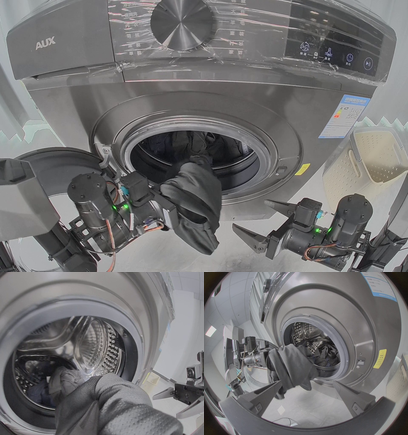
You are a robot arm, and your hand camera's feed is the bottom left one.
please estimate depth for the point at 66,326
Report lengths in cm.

31.6 cm.

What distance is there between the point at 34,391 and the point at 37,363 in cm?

Close to 13.8 cm.

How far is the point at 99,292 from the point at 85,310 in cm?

Approximately 3.2 cm.

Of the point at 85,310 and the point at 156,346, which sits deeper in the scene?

The point at 156,346 is deeper.

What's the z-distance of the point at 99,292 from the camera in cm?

Its depth is about 7.6 cm.

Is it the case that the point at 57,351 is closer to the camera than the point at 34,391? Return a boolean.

False

